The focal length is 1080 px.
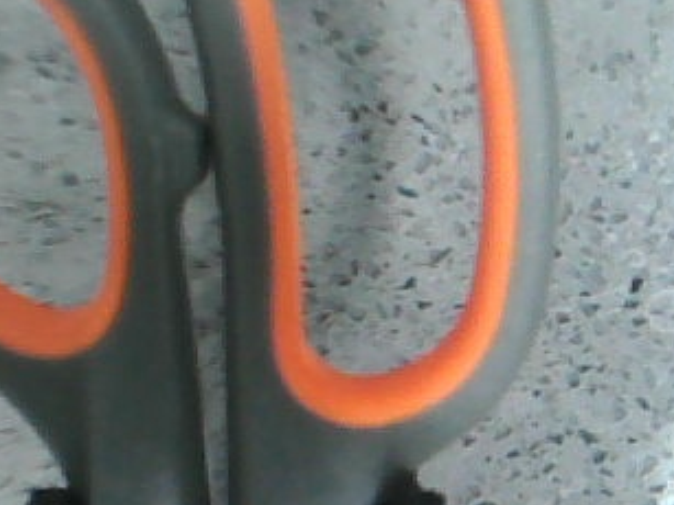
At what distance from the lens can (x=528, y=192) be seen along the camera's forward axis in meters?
0.116

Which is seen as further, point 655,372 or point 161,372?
point 655,372

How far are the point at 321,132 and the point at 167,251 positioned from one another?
0.278ft

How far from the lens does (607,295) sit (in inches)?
7.31

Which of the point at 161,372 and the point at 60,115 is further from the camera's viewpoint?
the point at 60,115

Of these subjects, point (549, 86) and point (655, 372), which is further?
point (655, 372)

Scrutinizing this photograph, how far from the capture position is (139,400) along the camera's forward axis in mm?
109

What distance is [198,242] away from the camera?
18.7 cm

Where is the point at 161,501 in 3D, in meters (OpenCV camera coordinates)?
(-0.018, 0.026, 0.110)

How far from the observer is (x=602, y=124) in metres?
0.182

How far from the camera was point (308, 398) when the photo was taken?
109 millimetres

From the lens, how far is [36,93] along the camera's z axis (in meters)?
0.195

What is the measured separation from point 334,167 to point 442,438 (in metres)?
0.084

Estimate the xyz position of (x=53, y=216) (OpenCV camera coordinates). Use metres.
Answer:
(-0.053, -0.007, 0.197)

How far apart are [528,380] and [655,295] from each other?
0.98 inches

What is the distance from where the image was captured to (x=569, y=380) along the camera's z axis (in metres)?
0.188

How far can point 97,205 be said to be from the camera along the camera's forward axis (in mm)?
196

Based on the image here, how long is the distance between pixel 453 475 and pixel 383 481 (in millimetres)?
87

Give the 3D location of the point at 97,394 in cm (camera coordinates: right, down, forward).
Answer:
(-2.4, 1.4, 10.8)

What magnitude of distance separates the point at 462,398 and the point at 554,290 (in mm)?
78

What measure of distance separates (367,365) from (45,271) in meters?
0.063
